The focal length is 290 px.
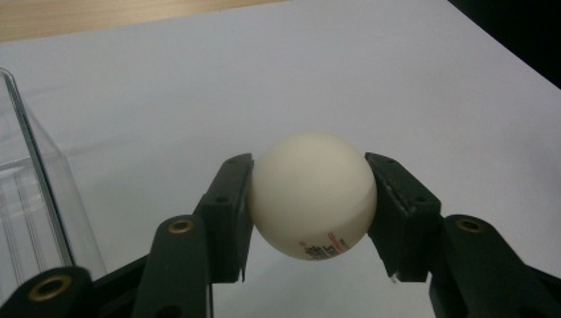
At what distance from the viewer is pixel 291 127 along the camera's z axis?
0.859 ft

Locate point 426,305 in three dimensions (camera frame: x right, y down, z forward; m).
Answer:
(0.106, 0.106, 0.208)

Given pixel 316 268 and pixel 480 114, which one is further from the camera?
pixel 480 114

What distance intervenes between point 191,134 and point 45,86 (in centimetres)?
11.6

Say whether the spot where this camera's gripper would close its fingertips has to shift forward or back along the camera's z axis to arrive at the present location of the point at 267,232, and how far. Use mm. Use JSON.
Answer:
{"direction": "back", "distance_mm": 32}

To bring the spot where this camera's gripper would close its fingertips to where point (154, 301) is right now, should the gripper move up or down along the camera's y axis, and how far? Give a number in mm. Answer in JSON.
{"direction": "down", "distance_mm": 17}

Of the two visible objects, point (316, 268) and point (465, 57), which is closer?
point (316, 268)

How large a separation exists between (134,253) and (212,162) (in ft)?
0.270

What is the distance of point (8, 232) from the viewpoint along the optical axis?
0.169 metres

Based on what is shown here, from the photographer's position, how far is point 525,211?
0.279 m

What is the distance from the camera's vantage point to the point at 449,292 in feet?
0.212

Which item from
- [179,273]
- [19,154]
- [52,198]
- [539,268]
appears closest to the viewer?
[179,273]

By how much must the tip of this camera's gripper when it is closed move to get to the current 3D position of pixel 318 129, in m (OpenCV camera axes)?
(0.025, -0.035, 0.155)

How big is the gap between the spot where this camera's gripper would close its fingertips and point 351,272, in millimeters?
126

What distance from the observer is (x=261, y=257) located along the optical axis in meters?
0.197

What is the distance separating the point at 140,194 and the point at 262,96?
5.41 inches

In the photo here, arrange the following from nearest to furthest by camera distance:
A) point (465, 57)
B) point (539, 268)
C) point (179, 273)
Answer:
1. point (179, 273)
2. point (539, 268)
3. point (465, 57)

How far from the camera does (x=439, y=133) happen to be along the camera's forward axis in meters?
0.308

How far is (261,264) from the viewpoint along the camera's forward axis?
0.638 feet

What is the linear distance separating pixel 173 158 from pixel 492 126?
1.162ft

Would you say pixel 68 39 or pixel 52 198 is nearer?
pixel 52 198

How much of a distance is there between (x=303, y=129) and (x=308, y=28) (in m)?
0.156

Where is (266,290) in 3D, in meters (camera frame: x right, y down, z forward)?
(-0.009, 0.086, 0.187)

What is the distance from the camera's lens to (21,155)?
19.2 centimetres

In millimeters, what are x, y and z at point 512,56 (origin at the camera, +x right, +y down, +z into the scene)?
(359, -159, 441)

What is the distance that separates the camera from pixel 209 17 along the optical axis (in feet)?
1.026

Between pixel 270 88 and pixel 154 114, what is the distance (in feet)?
0.359
